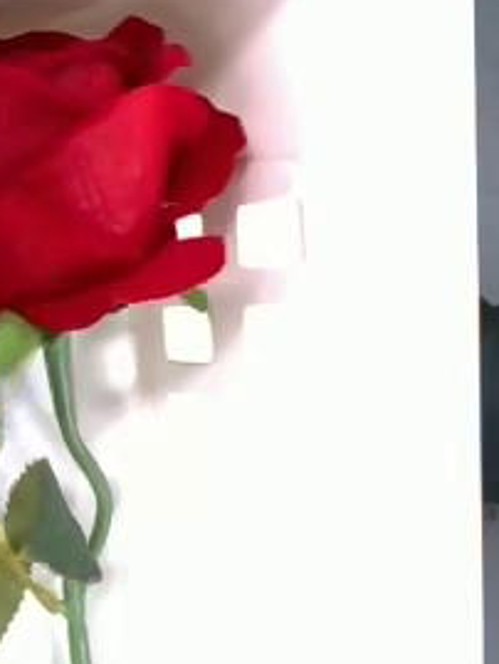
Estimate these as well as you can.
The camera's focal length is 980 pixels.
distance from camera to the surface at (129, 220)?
I'd estimate 19.7 cm.

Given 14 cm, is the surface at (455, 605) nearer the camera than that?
no

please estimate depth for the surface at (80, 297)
Depth: 20.1 cm.

